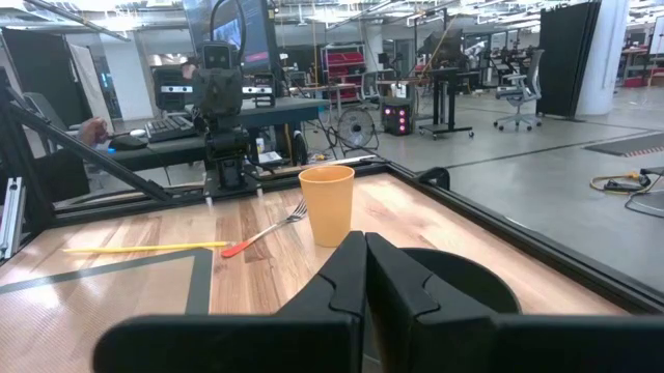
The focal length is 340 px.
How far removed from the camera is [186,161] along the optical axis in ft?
3.490

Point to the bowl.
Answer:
(455, 280)

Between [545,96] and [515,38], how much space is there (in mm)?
1101

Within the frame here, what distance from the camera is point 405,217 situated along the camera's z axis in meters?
0.587

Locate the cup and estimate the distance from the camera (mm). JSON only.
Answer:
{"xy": [327, 205], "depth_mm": 476}

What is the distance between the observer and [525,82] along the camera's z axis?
221.87 inches

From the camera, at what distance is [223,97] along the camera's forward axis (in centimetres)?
54.0

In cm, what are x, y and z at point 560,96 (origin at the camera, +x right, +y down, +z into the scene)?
(370.0, -152.5, 539.9)

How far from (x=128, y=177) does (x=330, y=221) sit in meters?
0.460

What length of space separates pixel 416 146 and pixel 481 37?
2.363m

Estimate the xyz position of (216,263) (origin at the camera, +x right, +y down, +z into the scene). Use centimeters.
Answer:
(-16.9, 10.6, 48.2)

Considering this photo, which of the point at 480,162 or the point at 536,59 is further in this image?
the point at 536,59

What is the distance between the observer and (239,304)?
0.391m

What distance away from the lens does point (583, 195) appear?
2.940 metres

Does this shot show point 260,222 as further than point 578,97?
No

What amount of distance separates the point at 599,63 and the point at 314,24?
441.7 centimetres

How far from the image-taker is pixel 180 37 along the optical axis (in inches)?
195.77

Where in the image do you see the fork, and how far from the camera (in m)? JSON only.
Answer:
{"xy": [264, 233], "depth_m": 0.562}

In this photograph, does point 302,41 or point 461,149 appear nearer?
point 461,149

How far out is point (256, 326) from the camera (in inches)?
1.35
